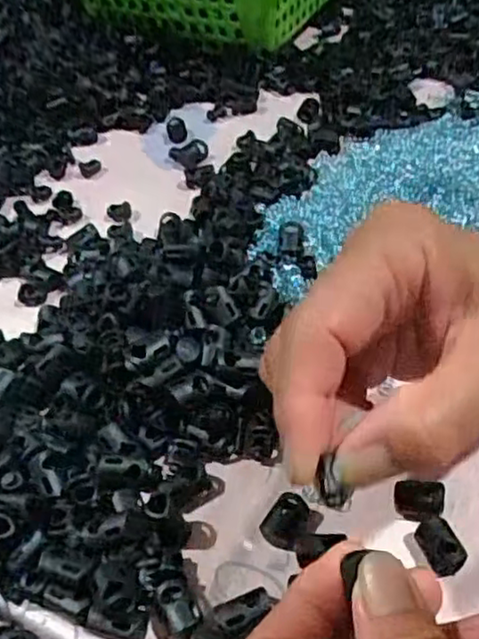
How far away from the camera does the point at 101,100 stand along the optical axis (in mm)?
529

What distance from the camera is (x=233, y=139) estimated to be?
48.1 centimetres

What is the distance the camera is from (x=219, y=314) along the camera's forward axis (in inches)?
12.14

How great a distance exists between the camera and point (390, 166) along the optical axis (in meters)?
0.395

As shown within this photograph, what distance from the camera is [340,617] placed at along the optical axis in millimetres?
178

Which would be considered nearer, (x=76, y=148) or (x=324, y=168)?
(x=324, y=168)

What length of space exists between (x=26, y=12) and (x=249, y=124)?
201 millimetres

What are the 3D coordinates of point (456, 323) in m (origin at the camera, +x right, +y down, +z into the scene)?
(0.067, 0.001, 0.199)

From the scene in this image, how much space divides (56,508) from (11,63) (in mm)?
385

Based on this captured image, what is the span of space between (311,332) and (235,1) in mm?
395

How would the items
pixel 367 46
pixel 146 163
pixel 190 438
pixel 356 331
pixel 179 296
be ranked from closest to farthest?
1. pixel 356 331
2. pixel 190 438
3. pixel 179 296
4. pixel 146 163
5. pixel 367 46

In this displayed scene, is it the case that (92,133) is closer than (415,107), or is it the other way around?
(415,107)

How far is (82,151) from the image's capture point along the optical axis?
50.0 centimetres

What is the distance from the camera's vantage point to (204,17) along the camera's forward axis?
21.05 inches

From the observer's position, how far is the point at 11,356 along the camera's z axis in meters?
0.326

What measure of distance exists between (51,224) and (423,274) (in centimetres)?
29.9

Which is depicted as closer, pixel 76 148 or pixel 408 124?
pixel 408 124

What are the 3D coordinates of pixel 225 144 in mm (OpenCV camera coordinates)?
(-7, -120, 483)

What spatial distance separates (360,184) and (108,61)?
10.29 inches

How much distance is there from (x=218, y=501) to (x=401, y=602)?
117 millimetres

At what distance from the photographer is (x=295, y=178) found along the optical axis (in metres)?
0.421

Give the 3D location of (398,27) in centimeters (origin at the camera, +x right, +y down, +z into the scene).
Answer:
(13.1, -23.5, 55.6)

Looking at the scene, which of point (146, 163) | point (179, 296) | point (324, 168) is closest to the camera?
point (179, 296)
